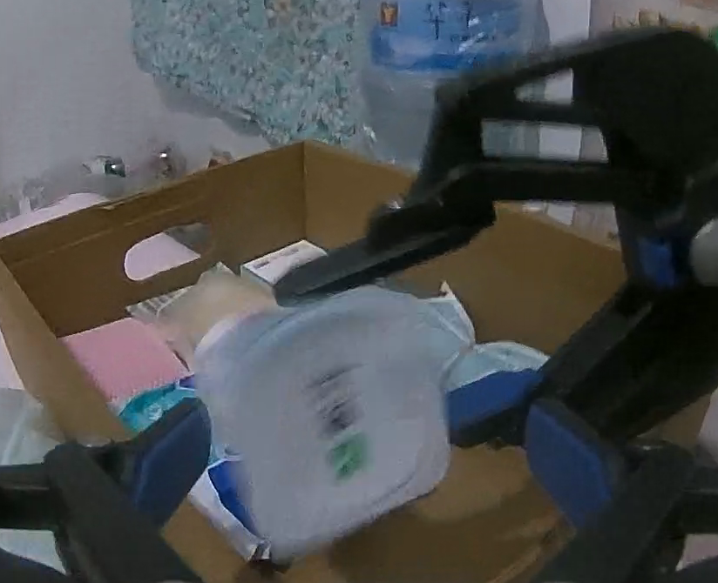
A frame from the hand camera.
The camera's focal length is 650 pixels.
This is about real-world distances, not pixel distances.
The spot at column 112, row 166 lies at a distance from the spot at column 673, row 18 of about 169.0 centimetres.
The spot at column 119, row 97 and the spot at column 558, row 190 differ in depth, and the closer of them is the spot at column 558, row 190.
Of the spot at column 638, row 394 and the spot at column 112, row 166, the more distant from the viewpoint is the spot at column 112, row 166.
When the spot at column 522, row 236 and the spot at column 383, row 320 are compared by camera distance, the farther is the spot at column 522, row 236.
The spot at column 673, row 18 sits 60.3 centimetres from the camera.
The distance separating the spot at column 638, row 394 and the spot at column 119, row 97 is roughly 218.9 centimetres.
